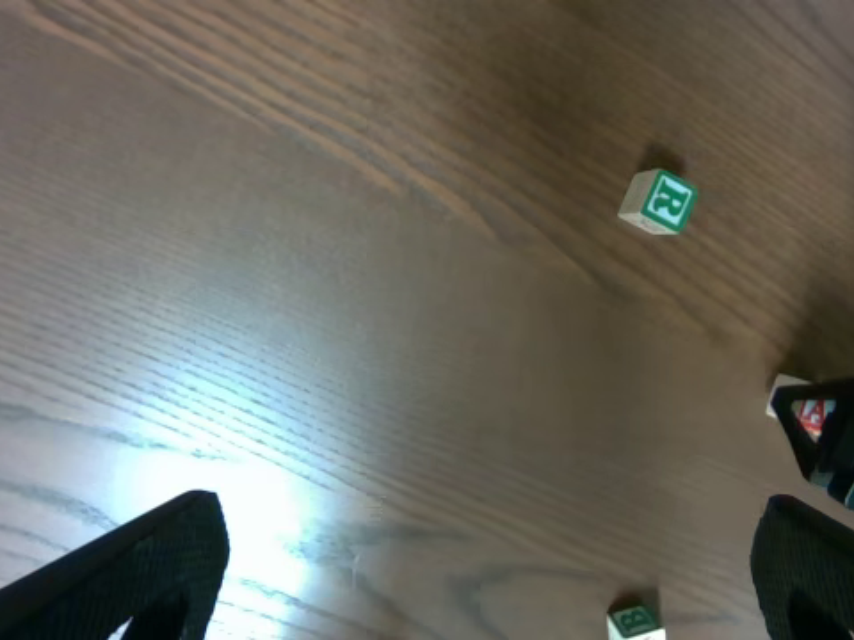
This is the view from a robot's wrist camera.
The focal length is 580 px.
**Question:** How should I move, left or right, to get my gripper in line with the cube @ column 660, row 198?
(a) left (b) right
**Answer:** (b) right

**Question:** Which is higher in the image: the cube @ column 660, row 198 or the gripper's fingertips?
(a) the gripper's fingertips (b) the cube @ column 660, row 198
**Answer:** (b) the cube @ column 660, row 198

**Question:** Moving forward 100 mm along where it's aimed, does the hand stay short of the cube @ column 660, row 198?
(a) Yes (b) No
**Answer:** (a) Yes

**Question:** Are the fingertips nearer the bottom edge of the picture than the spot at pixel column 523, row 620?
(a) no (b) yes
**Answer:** (a) no

